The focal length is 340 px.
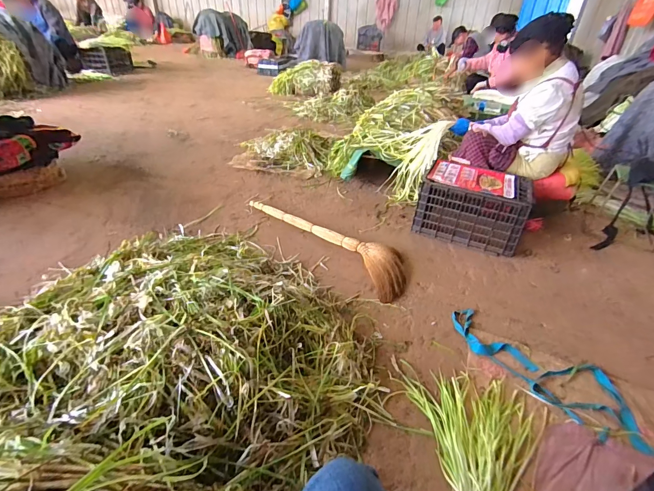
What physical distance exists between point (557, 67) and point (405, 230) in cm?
94.6

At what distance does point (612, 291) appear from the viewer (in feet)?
4.387

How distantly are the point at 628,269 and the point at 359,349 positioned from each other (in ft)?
4.277

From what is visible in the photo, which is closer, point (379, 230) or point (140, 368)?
point (140, 368)

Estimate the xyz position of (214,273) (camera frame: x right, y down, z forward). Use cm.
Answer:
(-34.3, 8.5, 106.4)

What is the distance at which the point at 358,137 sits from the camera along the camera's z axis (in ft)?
6.549

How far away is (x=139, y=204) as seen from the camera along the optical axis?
169.0 centimetres

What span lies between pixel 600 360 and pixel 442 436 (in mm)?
627

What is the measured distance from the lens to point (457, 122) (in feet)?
5.949

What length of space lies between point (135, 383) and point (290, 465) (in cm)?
39.3

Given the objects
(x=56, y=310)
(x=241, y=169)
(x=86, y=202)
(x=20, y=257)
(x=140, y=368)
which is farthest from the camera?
(x=241, y=169)

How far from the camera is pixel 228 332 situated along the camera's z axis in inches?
35.18

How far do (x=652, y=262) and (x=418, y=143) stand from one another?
1.201m

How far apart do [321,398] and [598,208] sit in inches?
75.51

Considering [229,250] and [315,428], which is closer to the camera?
[315,428]

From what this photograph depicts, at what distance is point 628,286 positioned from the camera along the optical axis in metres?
1.367

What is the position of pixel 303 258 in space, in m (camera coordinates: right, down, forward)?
(-0.094, 0.052, 1.436)

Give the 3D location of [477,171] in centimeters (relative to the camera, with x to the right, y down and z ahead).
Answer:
(73.6, -36.1, 165.3)

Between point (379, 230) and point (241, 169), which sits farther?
point (241, 169)

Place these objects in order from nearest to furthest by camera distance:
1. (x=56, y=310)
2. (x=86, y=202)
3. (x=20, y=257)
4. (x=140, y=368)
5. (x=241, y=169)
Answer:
1. (x=140, y=368)
2. (x=56, y=310)
3. (x=20, y=257)
4. (x=86, y=202)
5. (x=241, y=169)

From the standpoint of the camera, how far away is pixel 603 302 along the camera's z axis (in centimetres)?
129.8

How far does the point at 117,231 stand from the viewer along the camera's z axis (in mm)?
1464

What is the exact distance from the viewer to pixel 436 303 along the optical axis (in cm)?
125.8
